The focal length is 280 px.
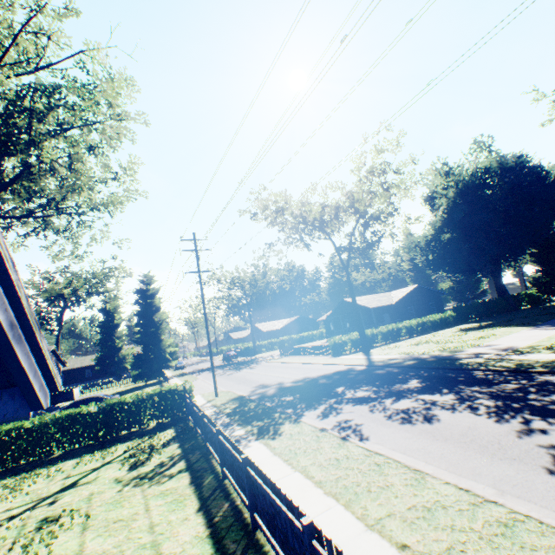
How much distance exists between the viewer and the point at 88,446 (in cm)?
1332

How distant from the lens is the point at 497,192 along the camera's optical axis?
1582 inches

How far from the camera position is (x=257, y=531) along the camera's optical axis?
5238mm

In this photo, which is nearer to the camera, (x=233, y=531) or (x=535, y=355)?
(x=233, y=531)

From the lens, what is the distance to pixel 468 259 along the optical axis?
39.1m

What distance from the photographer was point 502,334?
2238 centimetres

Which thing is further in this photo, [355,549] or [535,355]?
[535,355]

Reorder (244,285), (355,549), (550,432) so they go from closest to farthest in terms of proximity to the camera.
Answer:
1. (355,549)
2. (550,432)
3. (244,285)

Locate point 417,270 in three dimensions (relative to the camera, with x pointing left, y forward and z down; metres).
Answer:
(-37.98, 75.25, -1.76)

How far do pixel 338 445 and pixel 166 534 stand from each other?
4628 mm

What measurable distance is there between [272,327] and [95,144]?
55.9m

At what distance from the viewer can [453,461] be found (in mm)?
6250

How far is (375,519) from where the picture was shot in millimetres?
4793

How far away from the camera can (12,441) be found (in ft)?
40.0

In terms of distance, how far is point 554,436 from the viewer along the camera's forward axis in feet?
21.1

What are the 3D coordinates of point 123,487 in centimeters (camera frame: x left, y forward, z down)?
(452, 815, 617)

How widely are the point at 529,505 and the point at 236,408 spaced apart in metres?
12.2

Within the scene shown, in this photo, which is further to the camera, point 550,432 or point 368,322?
point 368,322

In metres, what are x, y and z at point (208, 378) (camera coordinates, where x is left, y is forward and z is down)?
(7.76, 31.25, 11.38)

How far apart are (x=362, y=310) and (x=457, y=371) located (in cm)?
3080

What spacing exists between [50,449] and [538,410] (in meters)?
18.9

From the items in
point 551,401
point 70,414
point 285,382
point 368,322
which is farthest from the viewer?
point 368,322

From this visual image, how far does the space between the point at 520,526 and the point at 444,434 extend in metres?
3.71
